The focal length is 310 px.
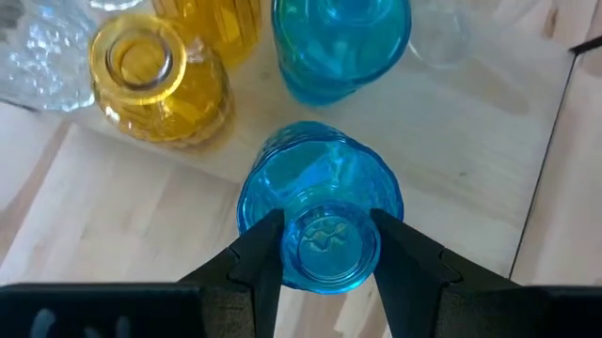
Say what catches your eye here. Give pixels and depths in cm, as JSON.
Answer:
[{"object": "teal vase", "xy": [321, 192], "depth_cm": 10.4}]

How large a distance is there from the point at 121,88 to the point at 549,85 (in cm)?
30.5

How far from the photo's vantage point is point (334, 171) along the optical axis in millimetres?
111

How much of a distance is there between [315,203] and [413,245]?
0.103ft

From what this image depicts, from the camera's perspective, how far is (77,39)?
178 millimetres

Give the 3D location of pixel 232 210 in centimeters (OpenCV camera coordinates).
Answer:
(-5.9, 3.3, 25.6)

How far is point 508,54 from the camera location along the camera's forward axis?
0.244 m

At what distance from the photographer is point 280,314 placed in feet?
0.846

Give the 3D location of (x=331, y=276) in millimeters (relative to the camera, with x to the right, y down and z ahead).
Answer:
(9, 32, 93)

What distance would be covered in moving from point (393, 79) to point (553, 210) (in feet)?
0.706

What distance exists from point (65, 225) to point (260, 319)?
0.251 metres

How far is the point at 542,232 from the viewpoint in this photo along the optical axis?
0.291 m

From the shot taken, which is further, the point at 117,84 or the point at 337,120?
the point at 337,120

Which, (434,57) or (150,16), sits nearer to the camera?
(150,16)

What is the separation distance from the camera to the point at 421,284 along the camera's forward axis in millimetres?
68

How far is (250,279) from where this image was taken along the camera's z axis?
60mm

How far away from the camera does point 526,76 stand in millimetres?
245

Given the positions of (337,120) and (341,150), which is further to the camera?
(337,120)
